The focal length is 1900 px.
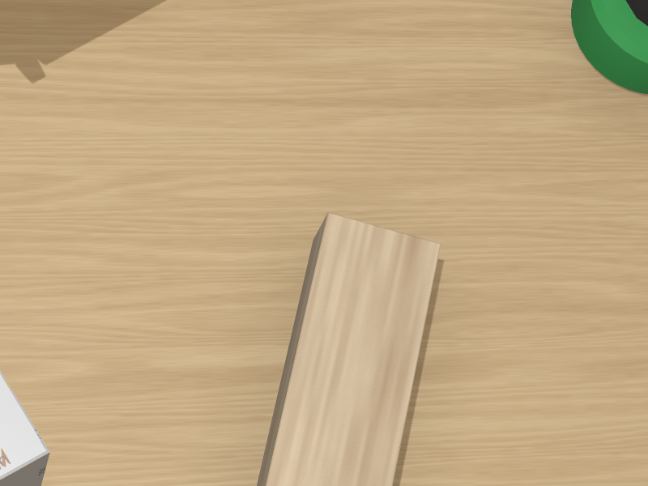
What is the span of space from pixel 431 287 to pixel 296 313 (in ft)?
0.20

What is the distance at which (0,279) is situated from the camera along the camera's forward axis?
814 mm

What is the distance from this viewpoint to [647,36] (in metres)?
0.89

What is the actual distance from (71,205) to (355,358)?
14.4 centimetres

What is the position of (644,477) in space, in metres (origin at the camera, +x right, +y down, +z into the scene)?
(0.142, 0.104, 0.841)

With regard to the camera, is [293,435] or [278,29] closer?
[293,435]

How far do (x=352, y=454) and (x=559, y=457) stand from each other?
10.7 cm

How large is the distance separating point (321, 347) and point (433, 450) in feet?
0.24

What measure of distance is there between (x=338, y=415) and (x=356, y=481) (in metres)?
0.03

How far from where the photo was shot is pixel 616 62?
89.5 centimetres

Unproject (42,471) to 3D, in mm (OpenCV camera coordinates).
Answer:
(-88, 71, 596)

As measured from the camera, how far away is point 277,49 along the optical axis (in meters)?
0.88

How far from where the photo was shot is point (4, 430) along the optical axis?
57.7 cm

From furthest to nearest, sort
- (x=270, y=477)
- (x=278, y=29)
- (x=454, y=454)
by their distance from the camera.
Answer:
(x=278, y=29)
(x=454, y=454)
(x=270, y=477)

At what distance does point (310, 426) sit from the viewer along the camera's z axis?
0.78 metres

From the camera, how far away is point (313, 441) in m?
0.78

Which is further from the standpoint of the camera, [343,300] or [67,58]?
[67,58]

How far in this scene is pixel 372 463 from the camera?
30.78 inches

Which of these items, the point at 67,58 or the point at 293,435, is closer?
the point at 293,435

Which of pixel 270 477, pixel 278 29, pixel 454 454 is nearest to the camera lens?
pixel 270 477

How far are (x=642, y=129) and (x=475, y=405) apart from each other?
168mm

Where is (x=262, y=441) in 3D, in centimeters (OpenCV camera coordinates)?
(-2.6, 8.5, 81.1)

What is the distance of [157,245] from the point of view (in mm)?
835
